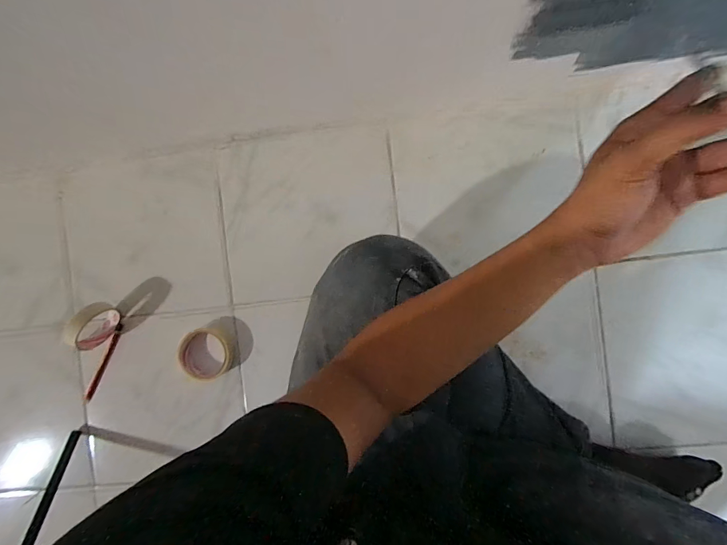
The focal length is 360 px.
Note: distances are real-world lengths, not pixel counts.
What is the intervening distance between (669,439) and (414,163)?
0.598 m

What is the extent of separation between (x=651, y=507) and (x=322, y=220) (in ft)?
1.923

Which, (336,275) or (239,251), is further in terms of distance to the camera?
(239,251)

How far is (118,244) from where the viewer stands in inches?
26.84

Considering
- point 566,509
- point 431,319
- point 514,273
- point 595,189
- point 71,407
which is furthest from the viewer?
point 71,407

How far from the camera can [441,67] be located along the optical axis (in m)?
0.570

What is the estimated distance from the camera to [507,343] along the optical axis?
0.591 meters

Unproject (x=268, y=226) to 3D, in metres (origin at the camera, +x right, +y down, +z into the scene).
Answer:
(-0.164, -0.080, 0.626)

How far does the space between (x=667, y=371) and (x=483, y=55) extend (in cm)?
57.4

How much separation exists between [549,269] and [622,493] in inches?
14.29

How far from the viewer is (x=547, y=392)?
0.588m

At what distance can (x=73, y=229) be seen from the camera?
2.070ft

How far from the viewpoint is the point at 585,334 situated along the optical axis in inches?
23.16

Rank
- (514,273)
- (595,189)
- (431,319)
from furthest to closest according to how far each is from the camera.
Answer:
(431,319) → (514,273) → (595,189)

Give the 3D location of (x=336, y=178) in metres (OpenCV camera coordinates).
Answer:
(-0.047, -0.158, 0.614)

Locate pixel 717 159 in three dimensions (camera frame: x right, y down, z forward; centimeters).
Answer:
(25.2, -8.1, 25.9)

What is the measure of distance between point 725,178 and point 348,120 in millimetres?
474

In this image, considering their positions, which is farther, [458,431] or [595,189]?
[458,431]

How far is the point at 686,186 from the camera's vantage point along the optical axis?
274mm

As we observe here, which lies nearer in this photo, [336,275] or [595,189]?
[595,189]

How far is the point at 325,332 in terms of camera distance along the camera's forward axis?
0.430m

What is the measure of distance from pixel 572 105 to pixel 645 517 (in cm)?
56.8

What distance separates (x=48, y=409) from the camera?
33.02 inches
